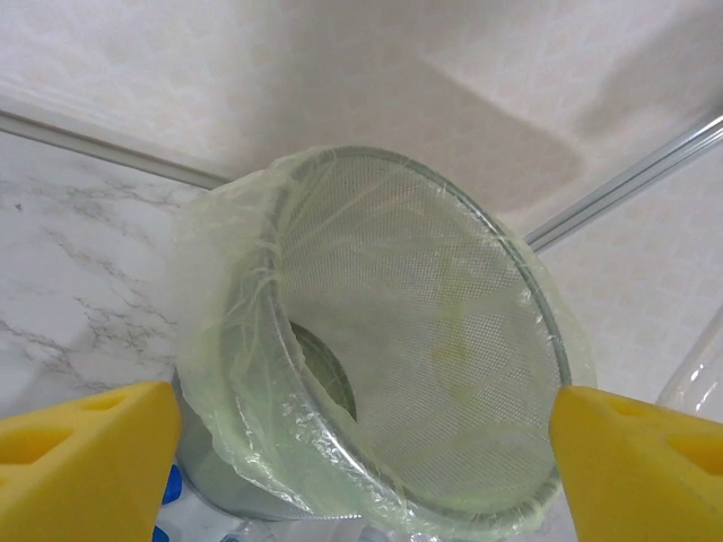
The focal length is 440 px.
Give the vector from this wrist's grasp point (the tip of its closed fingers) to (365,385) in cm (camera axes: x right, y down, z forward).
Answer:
(0.5, 10.8, 42.7)

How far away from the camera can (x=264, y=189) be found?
0.806ft

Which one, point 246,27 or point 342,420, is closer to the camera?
point 342,420

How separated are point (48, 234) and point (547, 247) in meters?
0.81

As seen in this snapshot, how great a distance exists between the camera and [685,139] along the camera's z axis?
0.68 metres

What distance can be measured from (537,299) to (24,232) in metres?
0.49

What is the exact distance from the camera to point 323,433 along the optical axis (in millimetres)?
201

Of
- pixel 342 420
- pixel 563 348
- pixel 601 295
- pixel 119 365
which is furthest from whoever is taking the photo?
pixel 601 295

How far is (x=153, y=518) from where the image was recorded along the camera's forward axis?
8.5 centimetres

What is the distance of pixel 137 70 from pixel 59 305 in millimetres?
257

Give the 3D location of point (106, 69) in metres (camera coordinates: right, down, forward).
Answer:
(-0.268, -0.211, 0.462)

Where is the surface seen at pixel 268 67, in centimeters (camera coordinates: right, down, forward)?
(-10.1, -22.3, 48.5)

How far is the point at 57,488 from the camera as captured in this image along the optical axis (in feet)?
0.20

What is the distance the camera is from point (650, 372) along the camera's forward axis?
2.269 ft

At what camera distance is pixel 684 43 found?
532mm

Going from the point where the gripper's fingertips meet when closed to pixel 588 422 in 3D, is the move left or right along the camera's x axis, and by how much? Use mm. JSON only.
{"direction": "right", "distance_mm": 41}

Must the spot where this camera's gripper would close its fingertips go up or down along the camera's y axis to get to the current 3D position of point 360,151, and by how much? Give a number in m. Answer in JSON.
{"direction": "up", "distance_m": 0.115}

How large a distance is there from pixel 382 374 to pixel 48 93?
1.579 ft

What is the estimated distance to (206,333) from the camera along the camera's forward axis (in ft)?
0.78

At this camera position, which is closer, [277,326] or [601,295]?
[277,326]

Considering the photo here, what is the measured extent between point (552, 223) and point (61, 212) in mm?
789

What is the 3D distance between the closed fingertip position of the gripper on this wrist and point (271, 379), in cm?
12.4

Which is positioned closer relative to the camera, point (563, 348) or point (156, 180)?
point (563, 348)

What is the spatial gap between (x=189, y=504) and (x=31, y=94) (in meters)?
0.46

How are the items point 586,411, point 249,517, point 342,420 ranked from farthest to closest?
point 249,517 → point 342,420 → point 586,411

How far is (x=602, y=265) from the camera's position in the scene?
2.573 ft

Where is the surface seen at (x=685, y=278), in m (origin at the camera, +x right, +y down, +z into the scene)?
(0.501, 0.014, 0.675)
